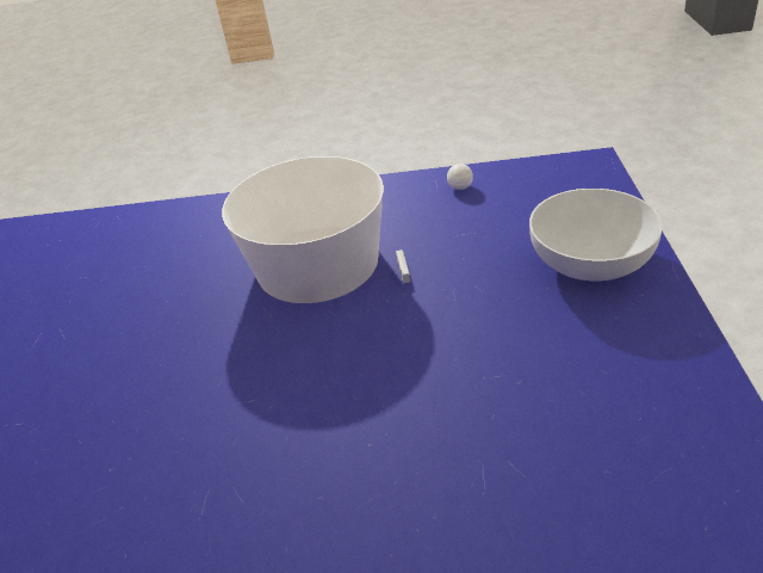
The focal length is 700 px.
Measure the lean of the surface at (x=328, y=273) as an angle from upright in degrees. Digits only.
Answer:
11
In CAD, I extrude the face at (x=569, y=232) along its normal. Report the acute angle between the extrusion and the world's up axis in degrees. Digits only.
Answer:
37
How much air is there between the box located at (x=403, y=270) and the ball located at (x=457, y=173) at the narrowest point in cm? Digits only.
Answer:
17.1
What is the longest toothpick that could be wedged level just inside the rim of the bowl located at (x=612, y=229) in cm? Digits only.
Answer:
15.3
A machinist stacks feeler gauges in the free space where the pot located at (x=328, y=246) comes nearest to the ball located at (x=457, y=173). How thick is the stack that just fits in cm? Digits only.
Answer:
15.5
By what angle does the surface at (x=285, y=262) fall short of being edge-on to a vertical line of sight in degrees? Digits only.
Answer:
11
